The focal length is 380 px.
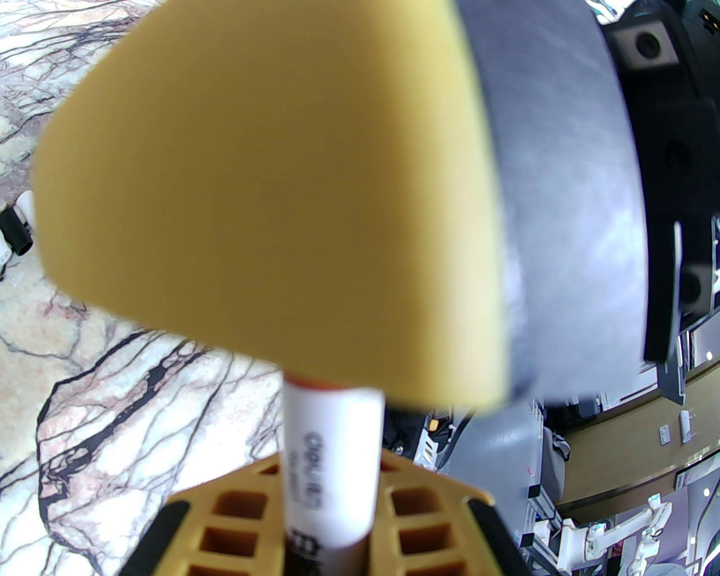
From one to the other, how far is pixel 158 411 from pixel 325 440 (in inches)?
8.22

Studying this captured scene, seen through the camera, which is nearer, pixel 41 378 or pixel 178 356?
pixel 41 378

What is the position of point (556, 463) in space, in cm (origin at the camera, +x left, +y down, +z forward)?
(-174.7, 142.4, 215.8)

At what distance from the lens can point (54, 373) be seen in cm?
17.1

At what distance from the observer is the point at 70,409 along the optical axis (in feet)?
0.556

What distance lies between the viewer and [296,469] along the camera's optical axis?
0.048 m

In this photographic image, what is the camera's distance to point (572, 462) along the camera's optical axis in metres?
2.293

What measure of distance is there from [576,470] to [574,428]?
1.367 ft

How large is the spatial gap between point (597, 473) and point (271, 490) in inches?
131.77

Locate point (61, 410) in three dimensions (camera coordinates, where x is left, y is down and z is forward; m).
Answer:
(0.156, 0.078, 0.165)

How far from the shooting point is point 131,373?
210mm

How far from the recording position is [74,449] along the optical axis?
0.525ft

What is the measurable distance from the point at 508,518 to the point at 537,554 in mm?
184

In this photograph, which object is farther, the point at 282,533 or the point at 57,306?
the point at 57,306

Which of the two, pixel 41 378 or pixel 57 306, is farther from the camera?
pixel 57 306

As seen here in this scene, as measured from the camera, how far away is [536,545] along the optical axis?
1.574ft

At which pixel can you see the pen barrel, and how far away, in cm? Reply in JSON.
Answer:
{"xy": [332, 450], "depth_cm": 4.7}

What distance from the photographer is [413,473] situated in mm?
72
